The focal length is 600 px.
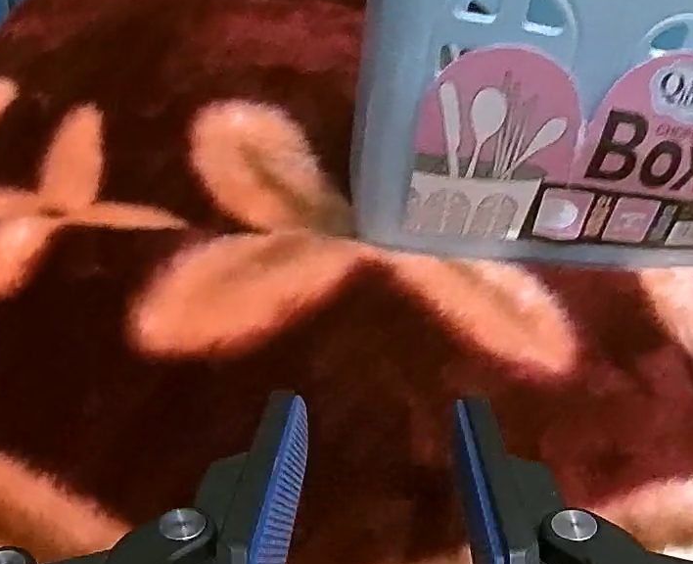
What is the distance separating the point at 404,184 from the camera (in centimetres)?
19.0

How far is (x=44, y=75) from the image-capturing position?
24.5 cm

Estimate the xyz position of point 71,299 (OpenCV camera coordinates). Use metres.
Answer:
(-0.084, 0.006, 0.171)

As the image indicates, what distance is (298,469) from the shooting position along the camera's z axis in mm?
111

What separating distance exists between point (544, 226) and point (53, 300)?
16.2 cm

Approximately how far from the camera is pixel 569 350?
0.592 feet

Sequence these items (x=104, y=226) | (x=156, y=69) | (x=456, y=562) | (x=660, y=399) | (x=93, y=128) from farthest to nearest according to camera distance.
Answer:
(x=156, y=69) > (x=93, y=128) > (x=104, y=226) > (x=660, y=399) > (x=456, y=562)

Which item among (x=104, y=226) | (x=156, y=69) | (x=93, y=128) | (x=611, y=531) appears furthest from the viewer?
(x=156, y=69)

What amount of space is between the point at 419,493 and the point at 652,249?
13.4 centimetres

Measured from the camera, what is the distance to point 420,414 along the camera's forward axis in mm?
161

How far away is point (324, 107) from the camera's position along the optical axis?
24.9cm

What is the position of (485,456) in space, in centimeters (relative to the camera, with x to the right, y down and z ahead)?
(2.3, 2.9, 9.6)

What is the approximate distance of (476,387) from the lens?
168 mm

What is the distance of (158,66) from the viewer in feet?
0.846

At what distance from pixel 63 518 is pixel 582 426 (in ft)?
0.471

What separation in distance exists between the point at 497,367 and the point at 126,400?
0.347 feet

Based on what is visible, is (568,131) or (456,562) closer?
(456,562)

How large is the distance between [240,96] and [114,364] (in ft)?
0.448

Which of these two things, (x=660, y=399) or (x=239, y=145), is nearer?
(x=660, y=399)

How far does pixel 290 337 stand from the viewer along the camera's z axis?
17.2 cm

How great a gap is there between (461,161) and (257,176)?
87 millimetres

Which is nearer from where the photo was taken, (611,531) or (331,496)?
(611,531)

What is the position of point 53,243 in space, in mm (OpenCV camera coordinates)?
(-97, -12, 183)
